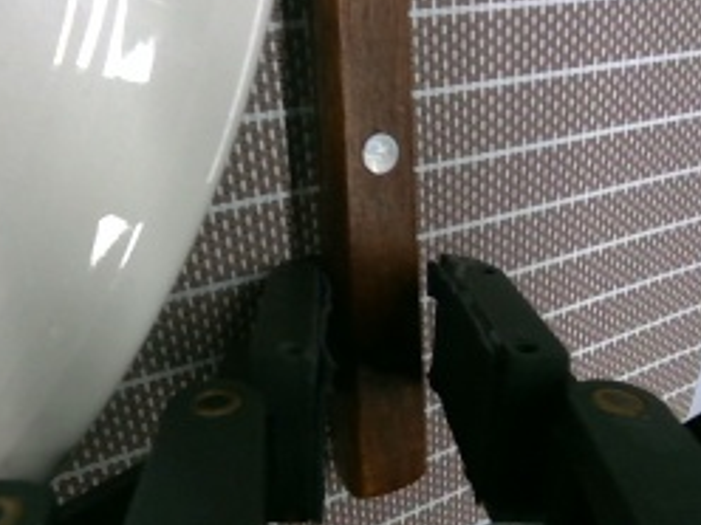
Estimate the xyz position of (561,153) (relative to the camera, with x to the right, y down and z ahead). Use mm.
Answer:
(41, -21, 122)

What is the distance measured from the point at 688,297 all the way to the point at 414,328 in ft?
0.326

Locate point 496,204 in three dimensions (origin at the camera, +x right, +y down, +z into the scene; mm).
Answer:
(28, -11, 119)

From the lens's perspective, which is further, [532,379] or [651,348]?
[651,348]

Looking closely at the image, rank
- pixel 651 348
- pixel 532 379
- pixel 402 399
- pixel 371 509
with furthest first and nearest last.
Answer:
pixel 651 348, pixel 371 509, pixel 402 399, pixel 532 379

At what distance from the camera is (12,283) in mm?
52

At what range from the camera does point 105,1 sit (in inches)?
1.94

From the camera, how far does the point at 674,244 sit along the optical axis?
0.147m

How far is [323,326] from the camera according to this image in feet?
0.263

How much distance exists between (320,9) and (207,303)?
0.158 feet

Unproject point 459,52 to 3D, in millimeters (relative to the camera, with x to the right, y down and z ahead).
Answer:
(18, -36, 105)

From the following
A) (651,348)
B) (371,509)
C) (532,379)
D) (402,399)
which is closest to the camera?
(532,379)

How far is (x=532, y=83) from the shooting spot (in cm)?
11.4

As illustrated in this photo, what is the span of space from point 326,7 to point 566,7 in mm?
56

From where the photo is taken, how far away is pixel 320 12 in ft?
0.258

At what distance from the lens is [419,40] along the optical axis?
10.2 centimetres

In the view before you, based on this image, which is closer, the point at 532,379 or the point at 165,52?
the point at 165,52

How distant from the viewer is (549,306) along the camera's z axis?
135 millimetres

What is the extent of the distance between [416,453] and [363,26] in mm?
64

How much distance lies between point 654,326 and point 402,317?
93 millimetres

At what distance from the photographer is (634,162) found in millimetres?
132

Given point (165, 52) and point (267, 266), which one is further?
point (267, 266)
